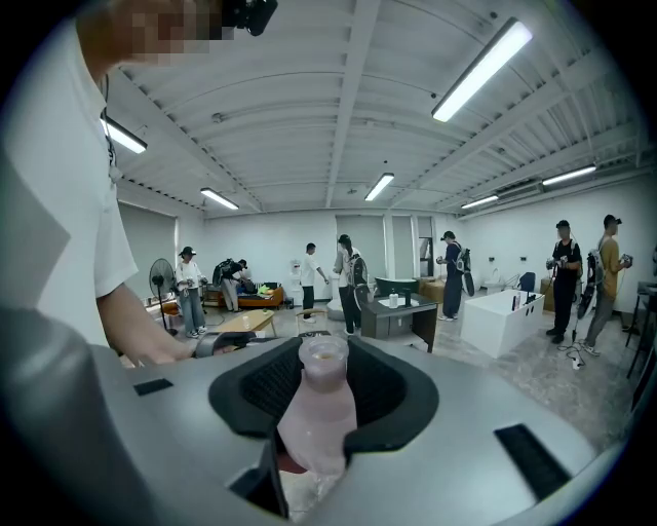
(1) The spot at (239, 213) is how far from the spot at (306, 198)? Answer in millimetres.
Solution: approx 2109 millimetres
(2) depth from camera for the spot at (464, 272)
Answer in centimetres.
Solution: The depth is 231.6 centimetres.
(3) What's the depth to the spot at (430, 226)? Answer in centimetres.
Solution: Approximately 485.7 centimetres.
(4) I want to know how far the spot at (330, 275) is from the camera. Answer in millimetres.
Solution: Depth: 4374 millimetres.
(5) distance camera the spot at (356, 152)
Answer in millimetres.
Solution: It's 2154 millimetres away.
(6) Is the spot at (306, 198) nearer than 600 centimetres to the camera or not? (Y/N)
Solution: Y.
